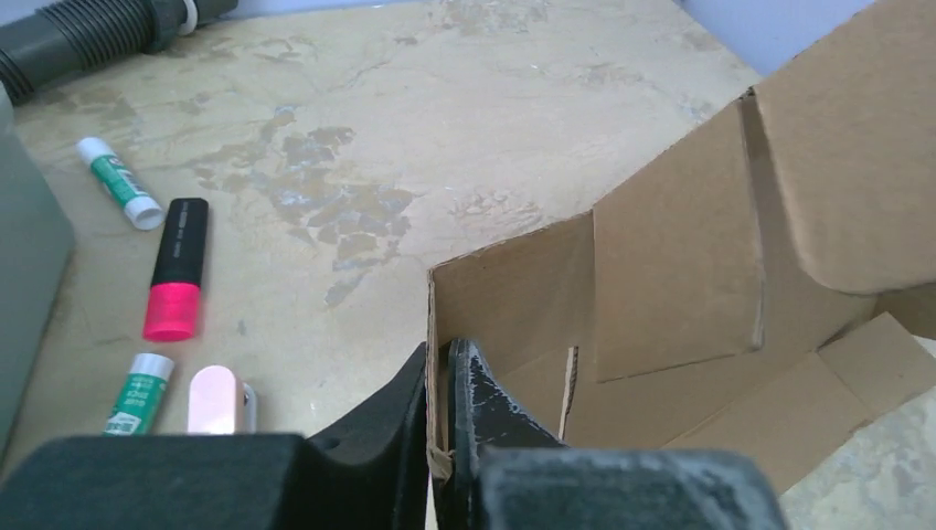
The distance from the camera to the pink highlighter at pixel (170,325) comes out to 0.27 meters.
The width of the pink highlighter at pixel (170,325) is 0.03 meters.
The camera sees the paper box at pixel (703,287) at a depth of 0.12 meters.
The camera depth at the glue stick at pixel (128,193) is 0.31 meters.
